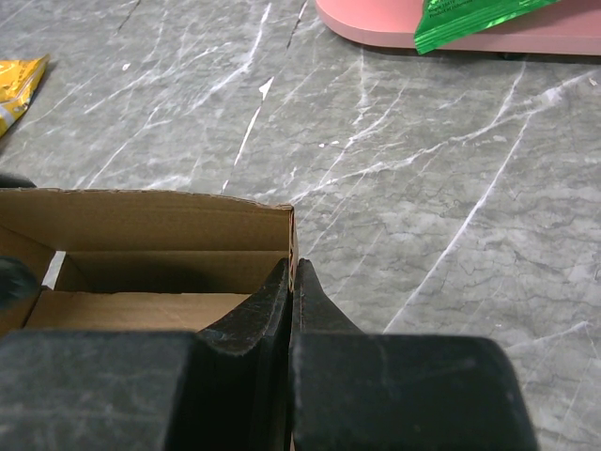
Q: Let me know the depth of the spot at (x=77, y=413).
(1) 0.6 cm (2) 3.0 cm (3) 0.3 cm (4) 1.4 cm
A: 2
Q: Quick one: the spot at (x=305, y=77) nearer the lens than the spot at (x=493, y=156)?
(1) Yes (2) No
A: 2
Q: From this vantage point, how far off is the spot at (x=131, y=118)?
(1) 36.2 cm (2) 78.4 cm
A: 1
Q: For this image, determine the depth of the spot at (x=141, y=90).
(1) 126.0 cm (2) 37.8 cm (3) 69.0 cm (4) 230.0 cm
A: 2
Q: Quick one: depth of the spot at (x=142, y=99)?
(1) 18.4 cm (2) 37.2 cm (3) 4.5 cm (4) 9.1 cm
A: 2
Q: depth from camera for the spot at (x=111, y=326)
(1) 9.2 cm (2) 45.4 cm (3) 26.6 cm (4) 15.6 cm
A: 4
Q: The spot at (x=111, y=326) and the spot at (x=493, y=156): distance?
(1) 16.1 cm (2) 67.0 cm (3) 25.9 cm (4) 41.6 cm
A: 3
